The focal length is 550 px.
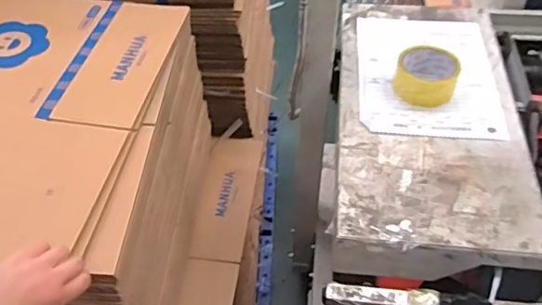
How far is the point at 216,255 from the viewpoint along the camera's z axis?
111.7cm

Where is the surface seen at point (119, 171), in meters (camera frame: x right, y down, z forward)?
(-0.218, 0.028, 0.776)

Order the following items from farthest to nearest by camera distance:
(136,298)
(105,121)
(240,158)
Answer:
(240,158) → (105,121) → (136,298)

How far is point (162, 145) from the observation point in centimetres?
92.5

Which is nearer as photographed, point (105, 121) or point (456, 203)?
point (456, 203)

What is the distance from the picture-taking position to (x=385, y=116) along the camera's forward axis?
0.86m

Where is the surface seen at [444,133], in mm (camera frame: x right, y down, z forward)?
(256, -28, 842)

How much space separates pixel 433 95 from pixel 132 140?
1.537 ft

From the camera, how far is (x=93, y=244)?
2.268 feet

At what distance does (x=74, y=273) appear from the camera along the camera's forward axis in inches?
23.88

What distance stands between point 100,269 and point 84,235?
0.167 feet

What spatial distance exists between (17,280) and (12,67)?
0.51 metres

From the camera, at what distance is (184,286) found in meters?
1.06

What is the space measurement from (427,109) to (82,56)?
23.30 inches

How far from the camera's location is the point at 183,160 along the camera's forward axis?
109.2 centimetres

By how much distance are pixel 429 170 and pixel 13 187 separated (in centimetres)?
57.5

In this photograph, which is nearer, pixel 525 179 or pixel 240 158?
pixel 525 179

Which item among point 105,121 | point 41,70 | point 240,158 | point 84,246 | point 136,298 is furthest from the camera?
point 240,158

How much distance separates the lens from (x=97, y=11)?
1057 millimetres

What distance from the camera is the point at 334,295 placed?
0.70 m

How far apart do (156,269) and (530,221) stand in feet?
1.77

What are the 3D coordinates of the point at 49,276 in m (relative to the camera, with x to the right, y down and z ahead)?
(-0.242, 0.135, 0.584)
